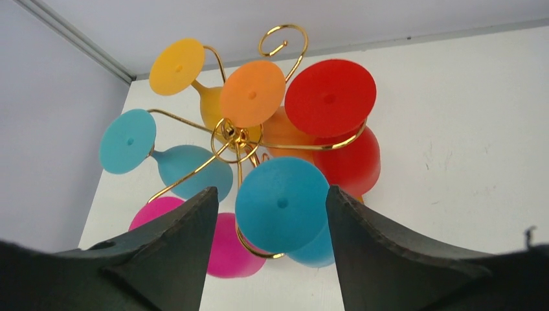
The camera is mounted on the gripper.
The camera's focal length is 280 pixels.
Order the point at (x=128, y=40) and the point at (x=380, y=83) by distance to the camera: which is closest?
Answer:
point at (x=380, y=83)
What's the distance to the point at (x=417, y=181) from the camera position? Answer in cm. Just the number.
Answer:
52
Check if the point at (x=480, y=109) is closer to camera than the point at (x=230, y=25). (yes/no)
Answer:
Yes.
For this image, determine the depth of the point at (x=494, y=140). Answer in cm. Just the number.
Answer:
50
